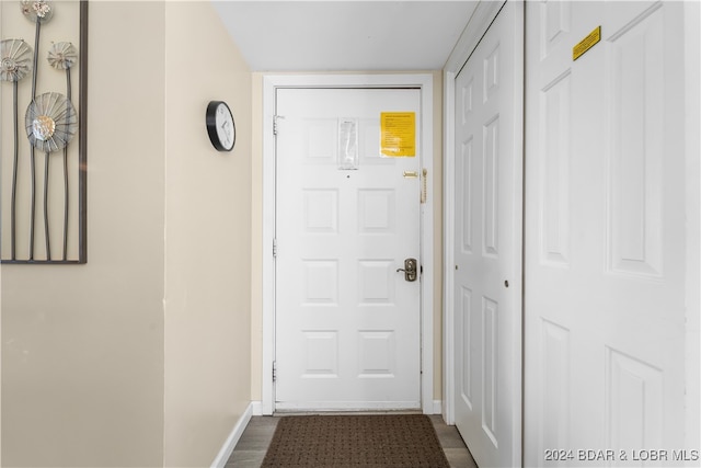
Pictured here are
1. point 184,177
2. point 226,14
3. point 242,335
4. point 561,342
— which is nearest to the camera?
point 561,342

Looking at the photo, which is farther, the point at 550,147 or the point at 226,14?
the point at 226,14

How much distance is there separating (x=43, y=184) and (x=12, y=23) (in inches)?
21.8

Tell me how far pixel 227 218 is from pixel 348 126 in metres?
0.98

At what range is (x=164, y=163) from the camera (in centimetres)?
138

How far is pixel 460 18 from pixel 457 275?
51.5 inches

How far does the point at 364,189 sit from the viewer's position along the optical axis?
2.55 metres

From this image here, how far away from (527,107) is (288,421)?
2116 millimetres

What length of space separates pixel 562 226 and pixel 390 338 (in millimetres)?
1521

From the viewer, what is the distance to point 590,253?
3.67 ft

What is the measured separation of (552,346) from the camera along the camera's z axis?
134 centimetres

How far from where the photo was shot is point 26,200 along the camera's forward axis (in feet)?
4.48

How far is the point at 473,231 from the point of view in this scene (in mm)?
2012

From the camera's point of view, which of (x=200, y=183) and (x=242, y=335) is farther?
(x=242, y=335)

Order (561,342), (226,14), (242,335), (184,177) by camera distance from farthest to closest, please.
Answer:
(242,335) > (226,14) > (184,177) > (561,342)

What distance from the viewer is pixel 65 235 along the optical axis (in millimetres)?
1358

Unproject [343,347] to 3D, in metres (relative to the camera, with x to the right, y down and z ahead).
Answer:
(-0.04, 0.72, 2.57)

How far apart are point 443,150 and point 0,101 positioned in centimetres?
208

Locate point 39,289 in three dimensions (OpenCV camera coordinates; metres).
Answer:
(-1.05, 0.19, 1.37)

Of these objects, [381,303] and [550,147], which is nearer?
[550,147]

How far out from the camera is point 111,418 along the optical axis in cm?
139

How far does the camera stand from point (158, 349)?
54.7 inches

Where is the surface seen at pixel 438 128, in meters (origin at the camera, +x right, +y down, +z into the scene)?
(0.55, -0.65, 2.51)
